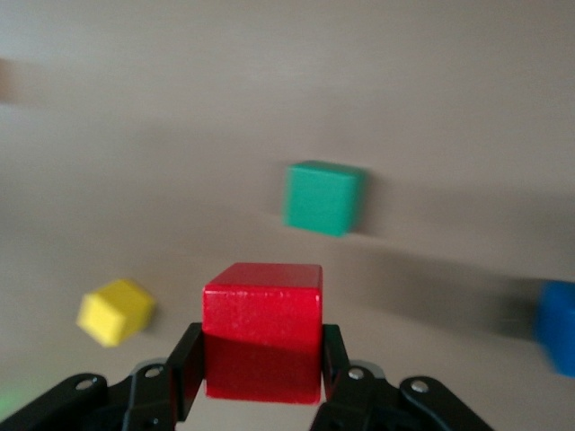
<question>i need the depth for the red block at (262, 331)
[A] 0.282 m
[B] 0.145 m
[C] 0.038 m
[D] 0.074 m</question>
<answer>B</answer>
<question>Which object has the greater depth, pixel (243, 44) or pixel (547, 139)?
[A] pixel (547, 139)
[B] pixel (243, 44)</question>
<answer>B</answer>
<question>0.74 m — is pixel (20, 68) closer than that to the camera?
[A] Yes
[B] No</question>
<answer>A</answer>
